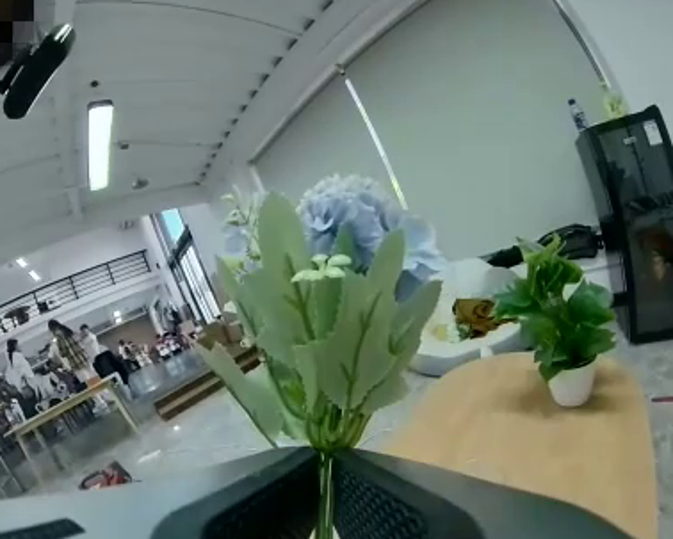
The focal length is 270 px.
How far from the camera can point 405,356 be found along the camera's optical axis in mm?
111

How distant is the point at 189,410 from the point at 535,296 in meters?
3.360

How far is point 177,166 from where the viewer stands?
3.317 m

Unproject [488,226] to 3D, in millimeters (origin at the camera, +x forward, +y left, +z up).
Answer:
(1964, -1172, 359)

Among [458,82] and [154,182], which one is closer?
[458,82]

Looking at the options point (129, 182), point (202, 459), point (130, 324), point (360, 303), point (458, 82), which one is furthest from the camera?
point (130, 324)

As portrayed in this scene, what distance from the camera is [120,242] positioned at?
4477mm

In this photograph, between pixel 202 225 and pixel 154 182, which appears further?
pixel 202 225

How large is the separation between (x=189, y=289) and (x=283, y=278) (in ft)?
18.572

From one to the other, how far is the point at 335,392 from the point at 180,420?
3.179m

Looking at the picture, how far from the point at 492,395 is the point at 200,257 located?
5384 mm

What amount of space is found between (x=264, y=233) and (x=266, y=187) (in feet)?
12.154

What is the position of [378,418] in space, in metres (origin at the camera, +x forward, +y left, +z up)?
(1.313, -0.236, -0.808)

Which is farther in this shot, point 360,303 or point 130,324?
point 130,324

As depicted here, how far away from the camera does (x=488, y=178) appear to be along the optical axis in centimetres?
187.7

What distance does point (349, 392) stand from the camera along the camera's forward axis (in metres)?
0.102

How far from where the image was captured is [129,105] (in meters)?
1.929

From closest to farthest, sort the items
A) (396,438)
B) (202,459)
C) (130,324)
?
(396,438) < (202,459) < (130,324)

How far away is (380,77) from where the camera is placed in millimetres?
2177

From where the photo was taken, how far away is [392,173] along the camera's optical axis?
7.783 ft

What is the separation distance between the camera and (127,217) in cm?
320.7

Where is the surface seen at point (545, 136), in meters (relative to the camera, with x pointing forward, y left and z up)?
(1.532, -1.399, 0.955)

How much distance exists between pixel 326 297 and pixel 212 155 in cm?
421.2
